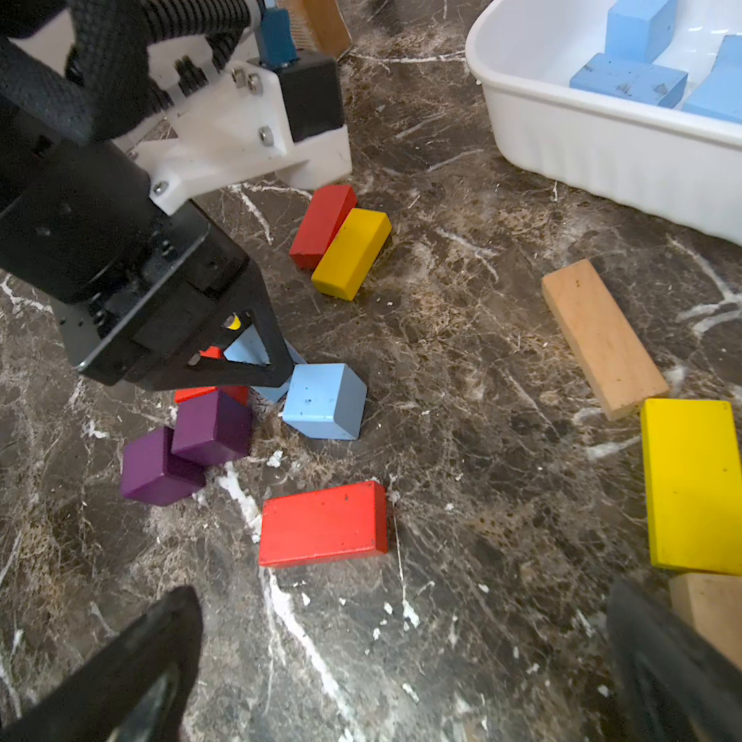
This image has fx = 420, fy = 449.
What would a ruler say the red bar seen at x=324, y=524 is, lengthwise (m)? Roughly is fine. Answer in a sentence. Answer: I make the red bar seen at x=324, y=524 about 0.06 m.
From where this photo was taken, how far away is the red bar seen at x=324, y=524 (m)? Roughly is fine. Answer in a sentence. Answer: It's 0.19 m away.
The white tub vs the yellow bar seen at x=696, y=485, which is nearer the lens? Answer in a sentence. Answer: It looks like the yellow bar is nearer.
